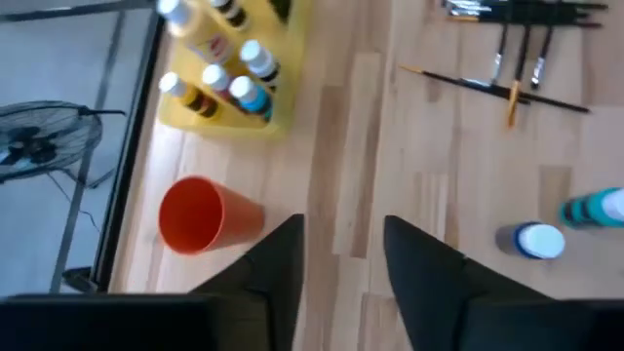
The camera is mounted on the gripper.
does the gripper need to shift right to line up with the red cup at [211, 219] No.
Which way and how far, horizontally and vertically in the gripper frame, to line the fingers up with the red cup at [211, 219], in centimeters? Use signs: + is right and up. (-14.5, -13.5)
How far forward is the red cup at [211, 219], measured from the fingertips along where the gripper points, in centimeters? 27.0
